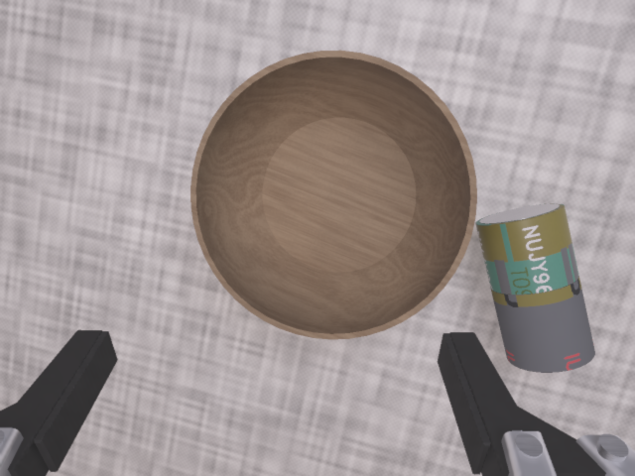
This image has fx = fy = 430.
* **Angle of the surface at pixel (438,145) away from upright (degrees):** 23
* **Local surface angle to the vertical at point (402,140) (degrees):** 43
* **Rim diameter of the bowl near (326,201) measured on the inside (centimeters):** 10.1
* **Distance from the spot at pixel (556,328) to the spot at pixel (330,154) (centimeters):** 11.4
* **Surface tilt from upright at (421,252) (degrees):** 32
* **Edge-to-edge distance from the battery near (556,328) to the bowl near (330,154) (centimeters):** 1.1
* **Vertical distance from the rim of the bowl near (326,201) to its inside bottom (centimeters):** 3.7
